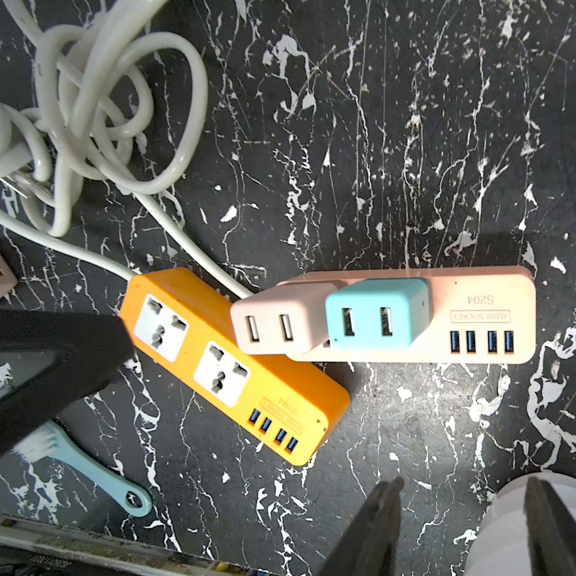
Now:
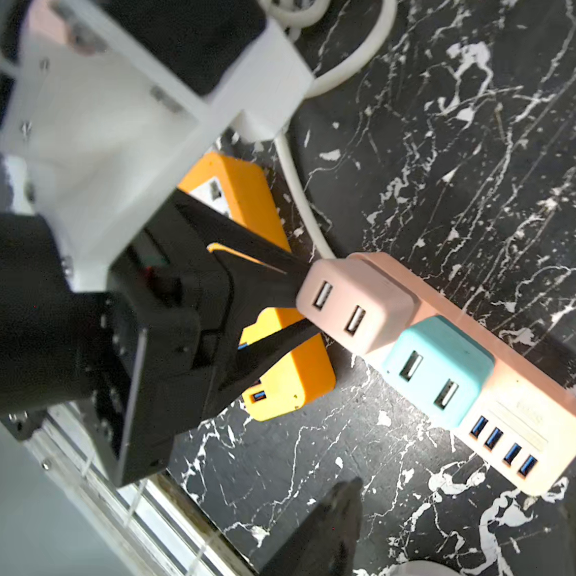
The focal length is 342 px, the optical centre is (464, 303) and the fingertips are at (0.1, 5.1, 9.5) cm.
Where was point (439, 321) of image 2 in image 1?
[364, 281]
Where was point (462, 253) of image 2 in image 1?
[376, 212]
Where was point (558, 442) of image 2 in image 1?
[517, 304]
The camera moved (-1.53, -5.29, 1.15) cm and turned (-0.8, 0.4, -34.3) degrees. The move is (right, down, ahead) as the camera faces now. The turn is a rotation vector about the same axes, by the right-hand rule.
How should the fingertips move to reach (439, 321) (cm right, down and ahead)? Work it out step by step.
Match in image 1: (364, 281)
Lens distortion: small
Without the rotation = (364, 281) rotated by (0.8, -0.4, 34.3) degrees = (393, 223)
Parallax in y = 223 − 321 = -98 px
Pixels from centre = 223 − 303 = -80 px
Depth = (focal length × move down − pixels from centre × move ahead) / parallax = (342 × (-5.29) − (-80) × 1.15) / (-98) = (-1809.18 − (-92)) / (-98) = -1717.18 / (-98) = 17.5 cm
Right of the camera = (x − centre x) × depth / focal length = (439 − 464) × 17.5 / 342 = -1.3 cm
Down from the camera = (y − centre y) × depth / focal length = (321 − 303) × 17.5 / 342 = 0.9 cm
From the fingertips = (right, down, depth) − fingertips = (-1.3, 0.9, 17.5) − (0.1, 5.1, 9.5) = (-1.4, -4.2, 8.0) cm
Between the fingers? no
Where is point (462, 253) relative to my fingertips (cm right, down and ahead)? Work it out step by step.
Match in image 1: (376, 212)
Lens distortion: small
Without the rotation = (376, 212) rotated by (0.8, -0.4, 34.3) degrees = (442, 172)
Parallax in y = 172 − 253 = -81 px
Pixels from centre = 172 − 303 = -131 px
Depth = (focal length × move down − pixels from centre × move ahead) / parallax = (342 × (-5.29) − (-131) × 1.15) / (-81) = (-1809.18 − (-150.65)) / (-81) = -1658.53 / (-81) = 20.5 cm
Right of the camera ≈ -0.1 cm
Down from the camera ≈ -2.8 cm
From the fingertips = (right, down, depth) − fingertips = (-0.1, -2.8, 20.5) − (0.1, 5.1, 9.5) = (-0.2, -7.9, 11.0) cm
Between the fingers? no
